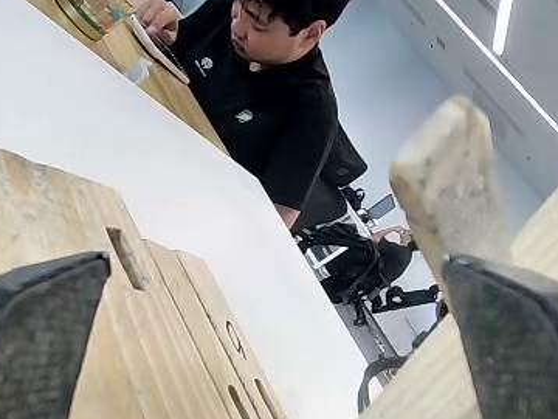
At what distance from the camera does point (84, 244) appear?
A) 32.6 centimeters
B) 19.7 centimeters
B
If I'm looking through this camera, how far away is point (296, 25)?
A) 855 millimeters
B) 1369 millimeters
A
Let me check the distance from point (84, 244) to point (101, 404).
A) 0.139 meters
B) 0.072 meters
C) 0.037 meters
B
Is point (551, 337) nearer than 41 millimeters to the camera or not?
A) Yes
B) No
B
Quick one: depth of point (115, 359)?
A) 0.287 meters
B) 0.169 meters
B
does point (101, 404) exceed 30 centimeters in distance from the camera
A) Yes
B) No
B
